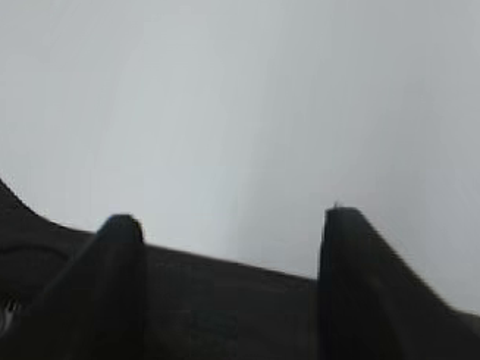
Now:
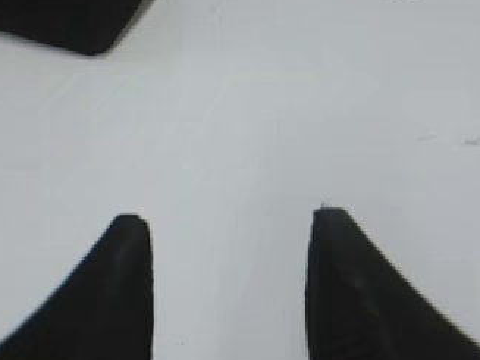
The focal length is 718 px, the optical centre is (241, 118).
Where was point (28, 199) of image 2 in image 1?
[46, 5]
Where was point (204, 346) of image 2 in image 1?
[231, 162]
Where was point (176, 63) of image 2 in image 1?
out of view
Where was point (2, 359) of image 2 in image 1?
on the gripper
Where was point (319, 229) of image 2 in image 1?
on the gripper
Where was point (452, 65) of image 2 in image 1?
out of view
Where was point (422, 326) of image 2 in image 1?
on the gripper
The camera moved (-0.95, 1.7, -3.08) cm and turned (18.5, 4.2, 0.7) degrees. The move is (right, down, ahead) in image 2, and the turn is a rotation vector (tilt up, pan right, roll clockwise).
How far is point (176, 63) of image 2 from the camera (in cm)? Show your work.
Same point in image 1: out of view, so can't triangulate
Depth by eye ≈ 40.8 cm
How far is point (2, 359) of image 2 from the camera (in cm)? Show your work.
Same point in image 1: it moves with the camera, so can't triangulate
Depth by eye ≈ 7.6 cm
